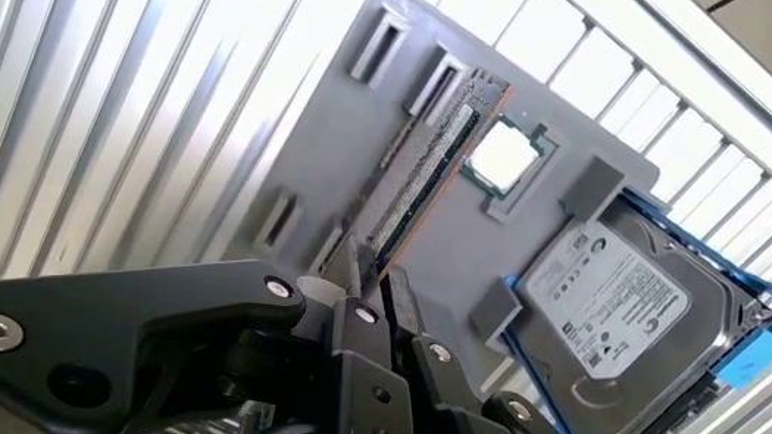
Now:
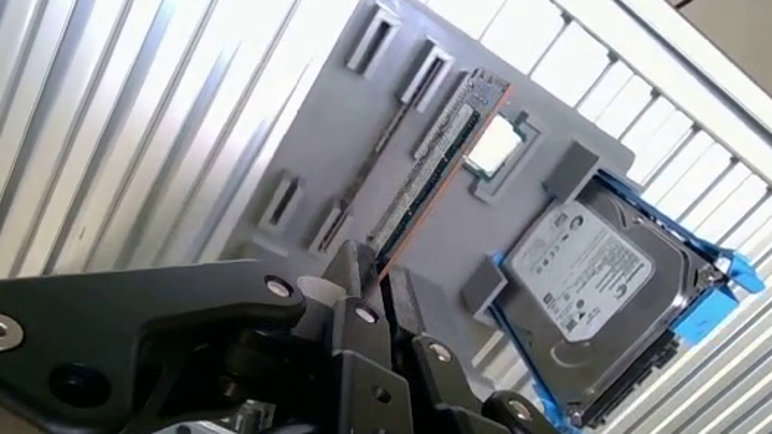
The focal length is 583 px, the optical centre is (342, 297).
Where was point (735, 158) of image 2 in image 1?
[767, 174]
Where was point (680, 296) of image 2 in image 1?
[722, 335]
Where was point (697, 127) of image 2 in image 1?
[727, 140]
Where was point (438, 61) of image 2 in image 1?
[450, 70]
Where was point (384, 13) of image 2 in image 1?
[391, 17]
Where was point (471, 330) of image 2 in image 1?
[481, 355]
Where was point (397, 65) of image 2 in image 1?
[405, 74]
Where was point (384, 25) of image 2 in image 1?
[392, 31]
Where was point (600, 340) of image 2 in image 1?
[629, 380]
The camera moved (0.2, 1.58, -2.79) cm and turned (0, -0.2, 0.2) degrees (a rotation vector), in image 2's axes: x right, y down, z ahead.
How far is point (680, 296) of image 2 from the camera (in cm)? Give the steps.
Match in image 1: (722, 335)
Lens distortion: small
With the camera's turn undone = (722, 335) rotated by (0, 0.2, -0.2) degrees = (725, 334)
Parallax in x = 725 - 680 = 45 px
Pixels from centre = 725 - 342 = 383 px
Depth = (focal length * move right - pixels from centre * move ahead) / parallax = (583 * 0.2 - 383 * (-2.79)) / 45 = (116.6 - (-1068.57)) / 45 = 1185.17 / 45 = 26.3 cm
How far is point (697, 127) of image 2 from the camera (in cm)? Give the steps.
Match in image 1: (727, 140)
Lens distortion: small
With the camera's turn undone = (727, 140) rotated by (0, 0.2, -0.2) degrees = (729, 138)
Parallax in x = 729 - 697 = 32 px
Pixels from centre = 729 - 342 = 387 px
Depth = (focal length * move right - pixels from centre * move ahead) / parallax = (583 * 0.2 - 387 * (-2.79)) / 32 = (116.6 - (-1079.73)) / 32 = 1196.33 / 32 = 37.4 cm
